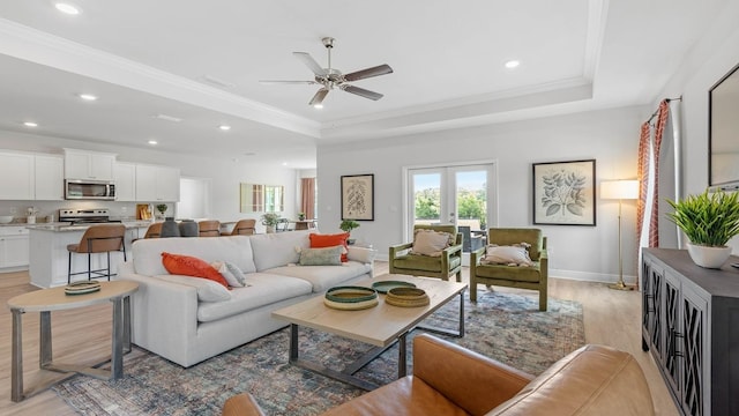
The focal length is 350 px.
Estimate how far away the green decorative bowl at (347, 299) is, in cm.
245.5
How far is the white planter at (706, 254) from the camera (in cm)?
184.6
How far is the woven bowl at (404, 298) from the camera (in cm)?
246.5
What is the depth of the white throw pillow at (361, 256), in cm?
426.2
